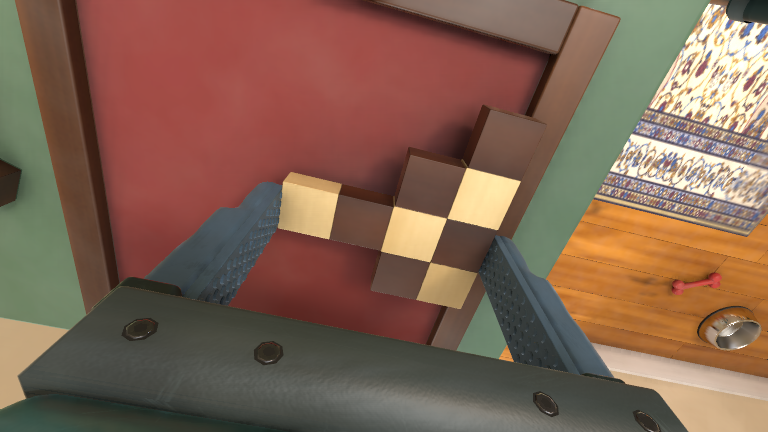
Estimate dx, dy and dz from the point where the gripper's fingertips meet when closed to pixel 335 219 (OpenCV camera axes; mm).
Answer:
(-22, -4, -7)

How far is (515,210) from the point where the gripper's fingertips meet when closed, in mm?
66

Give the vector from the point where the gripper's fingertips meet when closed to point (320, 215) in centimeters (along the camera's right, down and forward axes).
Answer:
(-2.9, -0.6, -0.8)

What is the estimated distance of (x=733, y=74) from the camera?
0.858 m

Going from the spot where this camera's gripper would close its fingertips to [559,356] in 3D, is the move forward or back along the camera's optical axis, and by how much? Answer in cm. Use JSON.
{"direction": "back", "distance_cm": 6.0}

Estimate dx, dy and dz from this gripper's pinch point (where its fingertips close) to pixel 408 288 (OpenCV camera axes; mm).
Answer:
(11, 30, 9)

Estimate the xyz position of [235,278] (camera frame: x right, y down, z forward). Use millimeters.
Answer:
(-47, 20, 104)

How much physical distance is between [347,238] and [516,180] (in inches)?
3.00

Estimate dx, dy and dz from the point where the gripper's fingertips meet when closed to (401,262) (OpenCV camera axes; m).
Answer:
(0.007, 0.016, 0.002)

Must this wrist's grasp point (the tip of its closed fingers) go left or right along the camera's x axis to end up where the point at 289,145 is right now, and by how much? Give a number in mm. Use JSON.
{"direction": "left", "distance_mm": 46}

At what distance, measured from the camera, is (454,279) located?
15.9 cm

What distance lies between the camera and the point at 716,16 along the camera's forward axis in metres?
0.801

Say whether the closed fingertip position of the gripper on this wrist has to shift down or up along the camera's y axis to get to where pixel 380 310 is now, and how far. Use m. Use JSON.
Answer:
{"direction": "down", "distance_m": 0.053}

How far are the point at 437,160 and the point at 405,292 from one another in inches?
2.67

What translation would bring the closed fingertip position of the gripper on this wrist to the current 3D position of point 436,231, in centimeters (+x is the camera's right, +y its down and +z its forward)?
(2.2, 0.1, -0.6)

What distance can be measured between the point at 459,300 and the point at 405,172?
0.073 metres

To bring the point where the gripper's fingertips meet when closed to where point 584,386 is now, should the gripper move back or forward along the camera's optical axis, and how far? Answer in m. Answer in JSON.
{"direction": "back", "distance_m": 0.086}

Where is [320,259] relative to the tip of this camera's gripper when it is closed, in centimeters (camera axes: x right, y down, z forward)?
(-3.7, 1.9, 3.7)

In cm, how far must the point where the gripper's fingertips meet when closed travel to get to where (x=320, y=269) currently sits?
6.1

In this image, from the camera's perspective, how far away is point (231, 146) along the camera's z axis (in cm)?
16.0
